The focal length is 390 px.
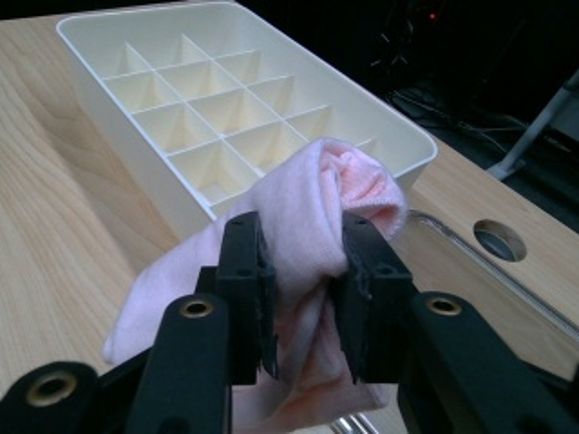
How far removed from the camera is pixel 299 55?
1.272ft

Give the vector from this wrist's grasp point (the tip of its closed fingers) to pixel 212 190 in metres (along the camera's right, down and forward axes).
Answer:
(-0.067, -0.029, 0.219)

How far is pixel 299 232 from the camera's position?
0.279ft

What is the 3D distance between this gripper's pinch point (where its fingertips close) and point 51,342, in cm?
19.3

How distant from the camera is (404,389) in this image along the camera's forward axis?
73 mm

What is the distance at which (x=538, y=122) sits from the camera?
1468mm

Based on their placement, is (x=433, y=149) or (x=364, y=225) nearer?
(x=364, y=225)

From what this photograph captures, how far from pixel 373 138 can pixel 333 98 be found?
5.6 cm

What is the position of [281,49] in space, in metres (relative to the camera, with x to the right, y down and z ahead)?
(-0.009, -0.171, 0.402)

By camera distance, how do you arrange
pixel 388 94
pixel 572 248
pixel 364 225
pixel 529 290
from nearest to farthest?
pixel 364 225, pixel 529 290, pixel 572 248, pixel 388 94

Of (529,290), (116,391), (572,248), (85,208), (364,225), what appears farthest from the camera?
(572,248)

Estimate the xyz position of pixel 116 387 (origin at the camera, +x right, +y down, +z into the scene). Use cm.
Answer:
(-2.7, 2.7, 6.0)

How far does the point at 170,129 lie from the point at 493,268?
30.0cm

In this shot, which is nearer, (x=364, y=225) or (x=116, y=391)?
(x=116, y=391)

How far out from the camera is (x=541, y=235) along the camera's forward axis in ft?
1.292

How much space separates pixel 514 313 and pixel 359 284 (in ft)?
0.977

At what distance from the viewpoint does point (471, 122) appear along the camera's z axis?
1801mm

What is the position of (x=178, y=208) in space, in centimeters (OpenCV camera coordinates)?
(-7.4, -0.5, 25.7)

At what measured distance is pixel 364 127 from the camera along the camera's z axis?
1.180ft

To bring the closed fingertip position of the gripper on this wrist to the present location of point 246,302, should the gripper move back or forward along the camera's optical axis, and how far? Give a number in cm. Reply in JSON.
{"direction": "back", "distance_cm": 4.1}

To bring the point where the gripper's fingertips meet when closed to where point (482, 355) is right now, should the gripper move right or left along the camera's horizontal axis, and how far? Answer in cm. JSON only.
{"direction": "right", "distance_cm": 2.7}

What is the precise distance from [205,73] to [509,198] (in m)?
0.339

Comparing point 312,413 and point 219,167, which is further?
point 219,167

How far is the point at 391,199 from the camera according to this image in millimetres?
98

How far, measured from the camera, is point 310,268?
0.273ft

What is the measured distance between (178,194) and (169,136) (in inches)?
4.77
